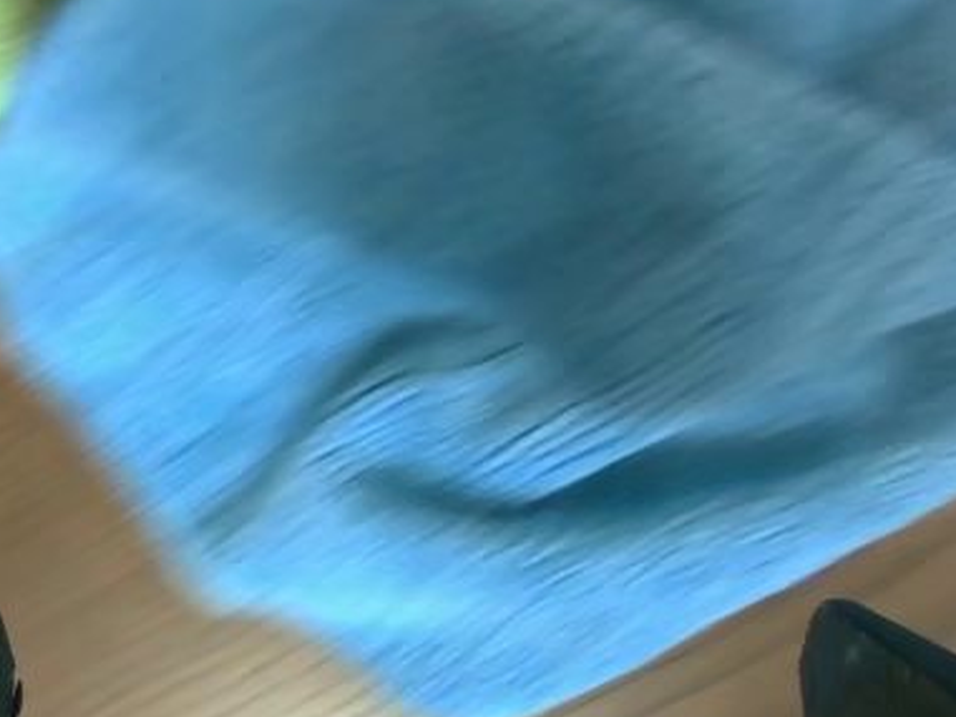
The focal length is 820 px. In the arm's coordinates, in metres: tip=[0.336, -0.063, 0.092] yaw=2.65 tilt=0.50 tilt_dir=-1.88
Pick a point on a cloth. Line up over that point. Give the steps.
Cloth: at (607, 350)
Spot straight below the gripper: (433, 555)
Error right in the picture ≈ 0.038 m
Error up in the picture ≈ 0.044 m
Picture right, in the arm's axes = (cos(yaw), sin(yaw)) = (cos(2.65), sin(2.65)) = (-0.882, 0.472)
Picture up, in the arm's axes = (-sin(yaw), cos(yaw)) = (-0.472, -0.882)
Move = error right × picture right + error up × picture up = 0.038 × (-0.882, 0.472) + 0.044 × (-0.472, -0.882) = (-0.054, -0.021) m
Goal = tip + move = (0.336, -0.063) + (-0.054, -0.021) = (0.282, -0.084) m
Distance to move = √((-0.054)² + (-0.021)²) = 0.058 m
Already lined up (within 0.02 m)? 0.058 ≥ 0.02, so no
